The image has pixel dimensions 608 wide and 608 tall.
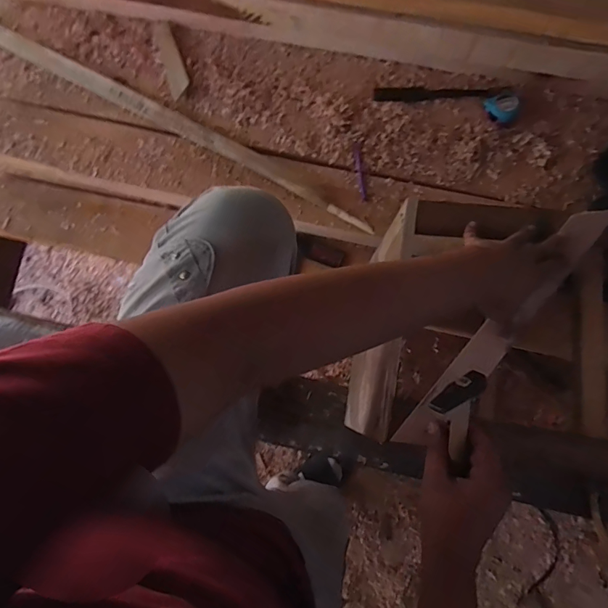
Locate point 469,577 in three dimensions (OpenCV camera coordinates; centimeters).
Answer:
(15.6, 25.8, 39.2)

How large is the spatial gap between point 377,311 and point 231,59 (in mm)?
794

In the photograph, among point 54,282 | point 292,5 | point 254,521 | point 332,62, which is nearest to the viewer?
point 254,521

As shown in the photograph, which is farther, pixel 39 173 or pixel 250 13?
pixel 39 173

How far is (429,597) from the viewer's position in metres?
0.394

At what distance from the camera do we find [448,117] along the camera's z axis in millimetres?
848

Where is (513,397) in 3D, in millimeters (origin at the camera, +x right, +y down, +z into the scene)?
(573, 255, 1138)

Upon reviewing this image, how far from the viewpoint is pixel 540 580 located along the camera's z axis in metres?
1.203

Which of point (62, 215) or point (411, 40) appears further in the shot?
point (62, 215)

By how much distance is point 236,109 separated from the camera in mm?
871

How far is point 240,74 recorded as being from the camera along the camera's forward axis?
2.891 feet

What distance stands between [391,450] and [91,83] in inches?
39.05

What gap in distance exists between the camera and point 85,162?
867 mm

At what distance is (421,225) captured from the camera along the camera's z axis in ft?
1.771

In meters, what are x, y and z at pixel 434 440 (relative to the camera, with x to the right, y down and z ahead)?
(0.140, 0.147, 0.445)

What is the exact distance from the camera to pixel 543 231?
52.5 centimetres

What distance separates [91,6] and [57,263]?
898 millimetres

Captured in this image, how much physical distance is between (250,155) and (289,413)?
0.525 m

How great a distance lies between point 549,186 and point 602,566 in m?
1.109

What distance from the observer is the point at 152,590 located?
277 mm

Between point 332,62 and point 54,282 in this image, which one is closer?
point 332,62

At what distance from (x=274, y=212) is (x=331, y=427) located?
1.637ft

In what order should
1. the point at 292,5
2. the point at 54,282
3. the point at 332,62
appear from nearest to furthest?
1. the point at 292,5
2. the point at 332,62
3. the point at 54,282
